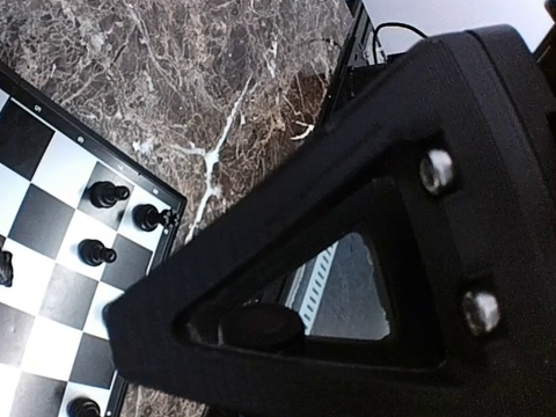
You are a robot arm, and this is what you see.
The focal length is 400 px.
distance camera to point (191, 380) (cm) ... 6.1
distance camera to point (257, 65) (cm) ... 37.4
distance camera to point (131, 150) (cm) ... 25.3
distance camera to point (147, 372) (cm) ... 6.4
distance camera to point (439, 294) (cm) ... 5.3
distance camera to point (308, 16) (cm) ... 46.6
